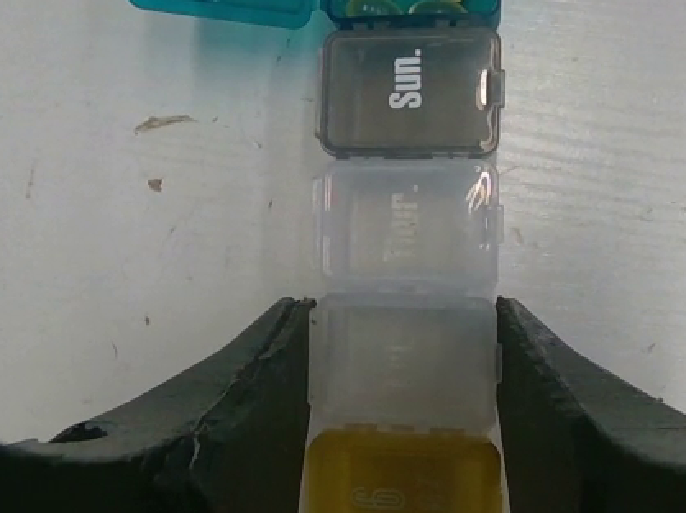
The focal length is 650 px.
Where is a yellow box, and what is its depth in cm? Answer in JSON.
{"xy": [397, 502], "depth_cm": 13.1}
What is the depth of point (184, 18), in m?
0.17
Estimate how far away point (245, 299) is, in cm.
16.3
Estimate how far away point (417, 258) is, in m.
0.14
